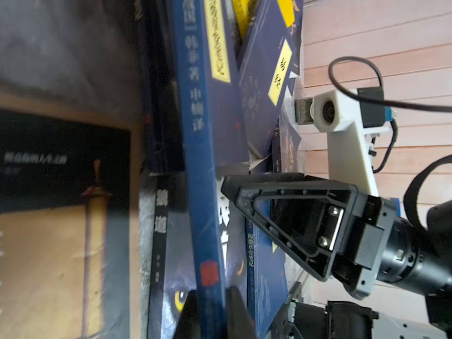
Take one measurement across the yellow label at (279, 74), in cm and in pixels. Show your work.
Real span ≈ 9.2 cm
Edges: (271, 101), (289, 45)
Span in the image = √((289 - 271)² + (101 - 45)²) = 59 px
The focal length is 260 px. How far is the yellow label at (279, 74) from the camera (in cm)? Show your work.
Depth = focal length × real span / span in the image = 260 × 9.2 / 59 = 40.5 cm
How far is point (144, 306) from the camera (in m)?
0.179
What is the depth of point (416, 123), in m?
0.674
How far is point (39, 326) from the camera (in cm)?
11.0
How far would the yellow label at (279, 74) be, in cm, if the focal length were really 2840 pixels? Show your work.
Depth = focal length × real span / span in the image = 2840 × 9.2 / 59 = 442.8 cm
